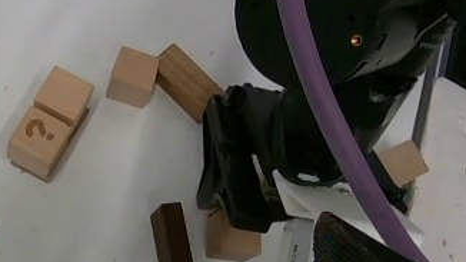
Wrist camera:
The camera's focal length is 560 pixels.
Which edge of the image, left or right, should be trimmed inward to remove the plain cube located at (133,79) while keeping the question-mark block located at (37,145)? Answer in JSON.
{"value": "right"}
Which way, leftward or rightward in the camera's view, must the plain cube located at (133,79) be slid to knock into the question-mark block located at (37,145)? Answer in JSON.
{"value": "leftward"}
